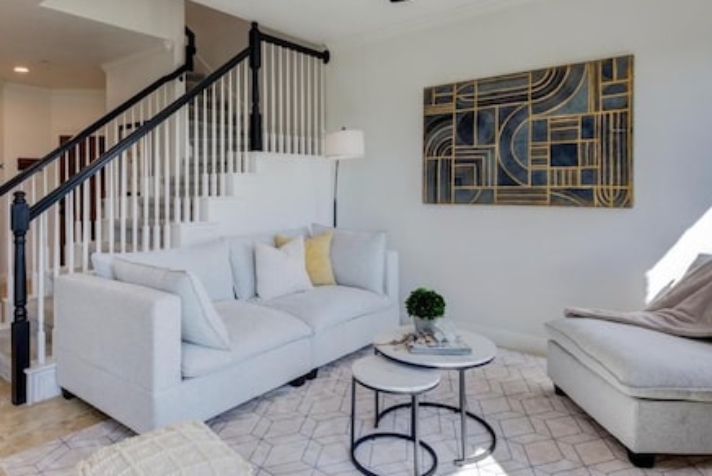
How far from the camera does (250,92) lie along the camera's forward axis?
4.26m

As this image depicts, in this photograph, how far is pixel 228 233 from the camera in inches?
153

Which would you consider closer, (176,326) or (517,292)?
(176,326)

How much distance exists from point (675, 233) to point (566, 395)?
1.28m

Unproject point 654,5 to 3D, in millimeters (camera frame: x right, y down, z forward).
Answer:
(1947, -1536, 3234)

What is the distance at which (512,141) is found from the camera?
12.4 ft

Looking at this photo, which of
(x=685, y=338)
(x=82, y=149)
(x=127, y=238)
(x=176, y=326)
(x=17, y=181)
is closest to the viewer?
(x=176, y=326)

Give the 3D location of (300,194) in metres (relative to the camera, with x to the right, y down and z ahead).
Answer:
(-0.54, -0.42, 4.56)

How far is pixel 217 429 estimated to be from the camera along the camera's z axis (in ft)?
8.45

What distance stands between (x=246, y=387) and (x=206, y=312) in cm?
54

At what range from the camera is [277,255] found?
355cm

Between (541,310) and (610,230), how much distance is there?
77 centimetres

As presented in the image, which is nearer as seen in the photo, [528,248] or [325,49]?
[528,248]

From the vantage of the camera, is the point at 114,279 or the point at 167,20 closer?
the point at 114,279

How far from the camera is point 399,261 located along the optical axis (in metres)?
4.56

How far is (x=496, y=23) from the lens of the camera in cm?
382

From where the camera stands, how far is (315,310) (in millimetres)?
3229

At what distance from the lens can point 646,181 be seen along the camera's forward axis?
11.0 feet

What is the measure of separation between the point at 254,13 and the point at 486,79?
2021mm

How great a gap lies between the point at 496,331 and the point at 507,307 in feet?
0.75

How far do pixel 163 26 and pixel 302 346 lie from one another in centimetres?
334

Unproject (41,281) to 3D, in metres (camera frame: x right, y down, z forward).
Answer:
(-2.01, 0.28, 2.92)

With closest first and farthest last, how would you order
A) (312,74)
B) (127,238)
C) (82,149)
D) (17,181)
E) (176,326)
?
(176,326) → (17,181) → (127,238) → (312,74) → (82,149)
